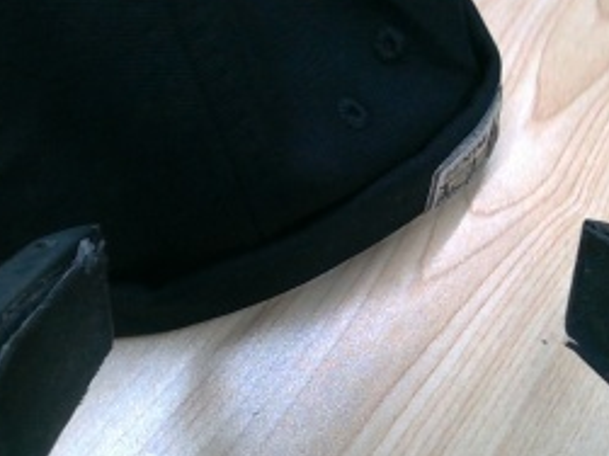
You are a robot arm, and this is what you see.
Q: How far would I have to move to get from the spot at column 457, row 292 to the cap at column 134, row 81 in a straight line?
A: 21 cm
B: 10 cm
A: B: 10 cm
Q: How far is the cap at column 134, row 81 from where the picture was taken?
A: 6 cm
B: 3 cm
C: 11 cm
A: C: 11 cm
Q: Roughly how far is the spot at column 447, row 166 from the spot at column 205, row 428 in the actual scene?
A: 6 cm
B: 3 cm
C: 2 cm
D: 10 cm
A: D: 10 cm
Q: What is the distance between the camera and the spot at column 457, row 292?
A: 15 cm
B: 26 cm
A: A: 15 cm
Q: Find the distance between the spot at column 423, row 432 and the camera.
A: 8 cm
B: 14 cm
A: B: 14 cm
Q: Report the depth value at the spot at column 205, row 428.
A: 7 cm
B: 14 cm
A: B: 14 cm
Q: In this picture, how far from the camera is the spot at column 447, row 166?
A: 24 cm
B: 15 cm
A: B: 15 cm
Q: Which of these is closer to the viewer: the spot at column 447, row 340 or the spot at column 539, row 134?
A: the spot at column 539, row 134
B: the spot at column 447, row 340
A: B: the spot at column 447, row 340
